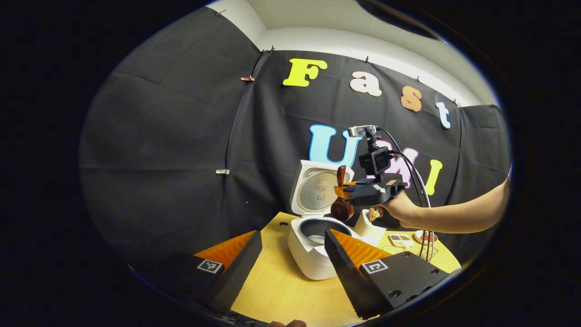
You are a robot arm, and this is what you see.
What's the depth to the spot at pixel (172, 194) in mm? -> Roughly 520 millimeters.
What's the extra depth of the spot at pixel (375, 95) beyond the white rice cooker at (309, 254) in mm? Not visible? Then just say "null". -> Roughly 435 millimeters.
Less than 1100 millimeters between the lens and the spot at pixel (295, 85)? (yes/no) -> Yes.
